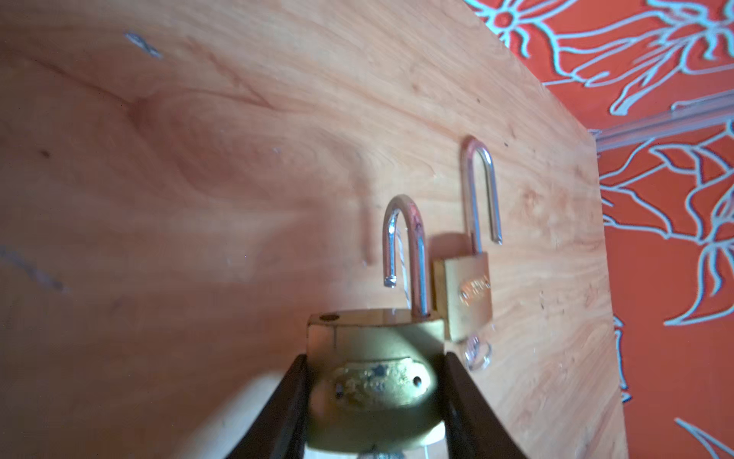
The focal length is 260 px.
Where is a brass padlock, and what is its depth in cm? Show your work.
Location: (373, 351)
Edges: (308, 323), (444, 323)
Span in pixels = 444 - 308 = 136 px
True span ≈ 4.6 cm
Distance = focal length * true span / span in pixels = 260 * 4.6 / 136 = 8.8 cm
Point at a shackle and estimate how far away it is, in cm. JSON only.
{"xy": [419, 295], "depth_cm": 9.2}
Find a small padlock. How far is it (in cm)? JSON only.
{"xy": [462, 285], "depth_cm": 15.9}
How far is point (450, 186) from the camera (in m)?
0.188
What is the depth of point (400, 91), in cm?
16.1
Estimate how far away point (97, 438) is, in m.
0.071
